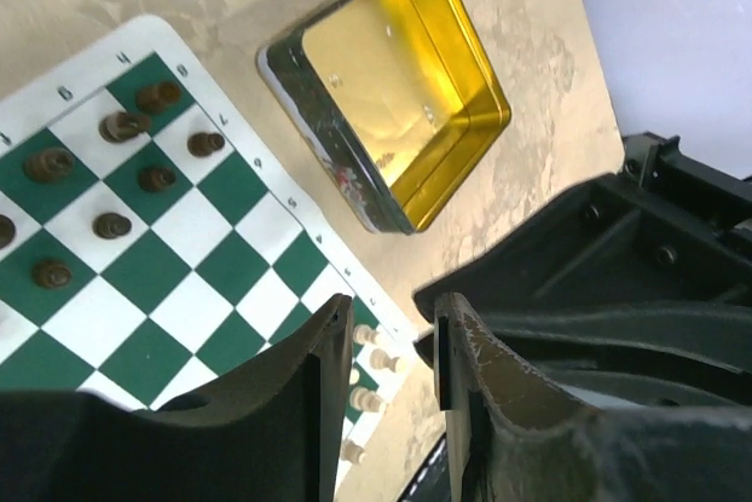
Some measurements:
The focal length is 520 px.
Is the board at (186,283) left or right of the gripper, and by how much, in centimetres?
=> 14.2 centimetres to the left.
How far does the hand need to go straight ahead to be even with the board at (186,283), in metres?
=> 0.104 metres.
